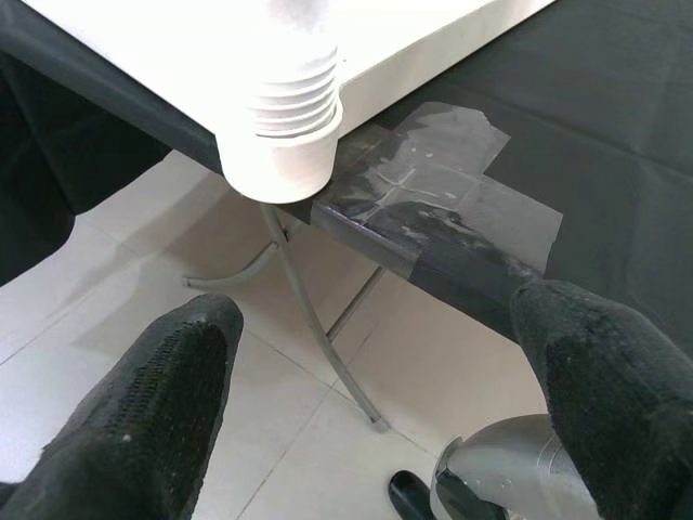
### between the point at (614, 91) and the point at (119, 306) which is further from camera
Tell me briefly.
The point at (119, 306).

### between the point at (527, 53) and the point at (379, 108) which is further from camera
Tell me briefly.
The point at (527, 53).

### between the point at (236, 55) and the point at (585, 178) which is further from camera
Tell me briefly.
The point at (585, 178).

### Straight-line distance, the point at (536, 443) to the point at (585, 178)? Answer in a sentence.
The distance is about 21.9 centimeters.

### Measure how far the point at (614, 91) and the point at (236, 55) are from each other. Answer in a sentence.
They're about 29.7 centimeters apart.

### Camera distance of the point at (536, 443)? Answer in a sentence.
The point at (536, 443) sits about 35.9 centimeters away.

